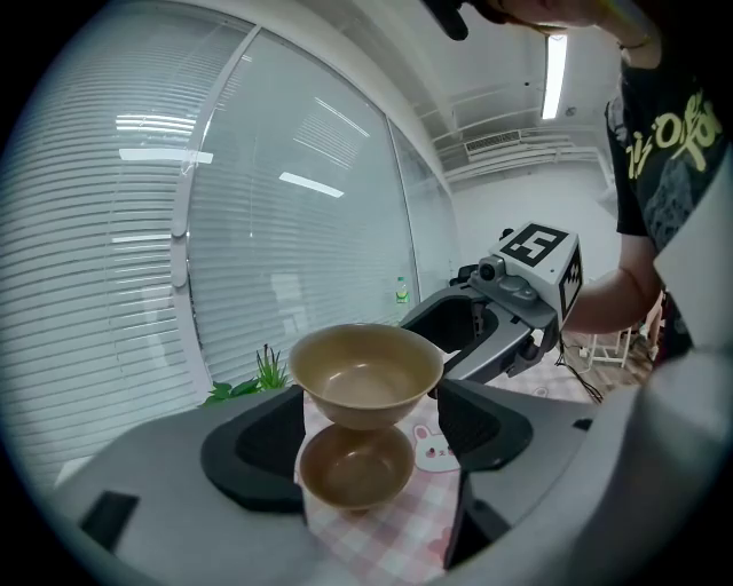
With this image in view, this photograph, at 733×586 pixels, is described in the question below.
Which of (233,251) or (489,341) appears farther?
(233,251)

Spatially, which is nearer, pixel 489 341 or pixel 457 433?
pixel 457 433

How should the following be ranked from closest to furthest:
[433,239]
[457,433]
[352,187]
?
[457,433]
[352,187]
[433,239]

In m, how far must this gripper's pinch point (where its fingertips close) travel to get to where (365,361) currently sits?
0.019

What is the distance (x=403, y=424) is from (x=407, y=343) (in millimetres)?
200

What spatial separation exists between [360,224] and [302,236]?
0.290 meters

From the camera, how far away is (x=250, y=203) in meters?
0.358

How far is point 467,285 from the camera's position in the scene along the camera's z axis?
19.3 centimetres

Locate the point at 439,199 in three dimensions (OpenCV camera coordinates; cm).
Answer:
(87.0, -116.6, 186.7)

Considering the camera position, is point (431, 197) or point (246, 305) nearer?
point (246, 305)

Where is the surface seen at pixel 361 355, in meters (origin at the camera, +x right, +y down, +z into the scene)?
(-0.005, 0.046, 0.126)

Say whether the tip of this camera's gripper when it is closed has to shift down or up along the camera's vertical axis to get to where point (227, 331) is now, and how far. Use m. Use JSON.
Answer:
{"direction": "down", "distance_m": 0.027}

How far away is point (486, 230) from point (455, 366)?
10.817 ft

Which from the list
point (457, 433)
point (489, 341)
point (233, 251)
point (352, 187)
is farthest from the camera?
point (352, 187)

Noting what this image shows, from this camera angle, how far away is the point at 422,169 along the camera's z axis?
1.467m

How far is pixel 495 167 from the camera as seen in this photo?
199.8cm

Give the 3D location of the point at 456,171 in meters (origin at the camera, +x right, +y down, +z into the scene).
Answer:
(1.471, -2.066, 2.327)

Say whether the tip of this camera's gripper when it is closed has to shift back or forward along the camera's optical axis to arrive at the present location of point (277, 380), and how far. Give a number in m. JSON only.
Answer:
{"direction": "forward", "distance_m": 0.155}

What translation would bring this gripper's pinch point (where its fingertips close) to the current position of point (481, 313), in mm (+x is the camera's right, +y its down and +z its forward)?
(108, -35, 48)

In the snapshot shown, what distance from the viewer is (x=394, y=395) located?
0.353 feet

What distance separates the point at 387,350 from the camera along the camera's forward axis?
0.416 ft

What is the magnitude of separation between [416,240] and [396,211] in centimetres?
25.3

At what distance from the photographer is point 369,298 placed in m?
0.712

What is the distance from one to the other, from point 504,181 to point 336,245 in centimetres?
346.6

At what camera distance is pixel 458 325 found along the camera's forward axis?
191 mm

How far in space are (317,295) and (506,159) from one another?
331.3cm

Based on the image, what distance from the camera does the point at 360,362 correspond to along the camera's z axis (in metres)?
0.125
